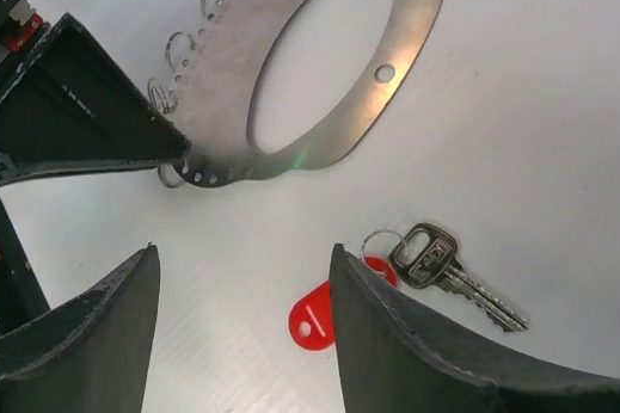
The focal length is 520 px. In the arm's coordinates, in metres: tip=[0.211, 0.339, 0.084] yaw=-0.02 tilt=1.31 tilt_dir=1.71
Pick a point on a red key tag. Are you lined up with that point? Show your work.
Red key tag: at (312, 331)
Where the gripper would land if it went straight down: (334, 302)
Gap right in the image ≈ -0.010 m
Gap up in the image ≈ -0.011 m
Image right, in the arm's axes = (cos(yaw), sin(yaw)) = (cos(-0.02), sin(-0.02)) = (1.000, -0.020)
Image up, in the arm's axes = (-sin(yaw), cos(yaw)) = (0.020, 1.000)
Move = gap right × image right + gap up × image up = -0.010 × (1.000, -0.020) + (-0.011) × (0.020, 1.000) = (-0.010, -0.011) m
New position = tip + move = (0.211, 0.339) + (-0.010, -0.011) = (0.201, 0.328) m
Length of the move = √((-0.010)² + (-0.011)²) = 0.015 m
Lined up (within 0.02 m)? 0.015 < 0.02, so yes
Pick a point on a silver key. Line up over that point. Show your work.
Silver key: at (435, 269)
Where the gripper would land if it went straight down: (334, 302)
Gap right in the image ≈ 0.041 m
Gap up in the image ≈ 0.008 m
Image right, in the arm's axes = (cos(yaw), sin(yaw)) = (cos(-0.02), sin(-0.02)) = (1.000, -0.020)
Image up, in the arm's axes = (-sin(yaw), cos(yaw)) = (0.020, 1.000)
Move = gap right × image right + gap up × image up = 0.041 × (1.000, -0.020) + 0.008 × (0.020, 1.000) = (0.041, 0.007) m
New position = tip + move = (0.211, 0.339) + (0.041, 0.007) = (0.252, 0.346) m
Length of the move = √(0.041² + 0.007²) = 0.042 m
Lined up before moving (within 0.02 m)? 0.042 ≥ 0.02, so no
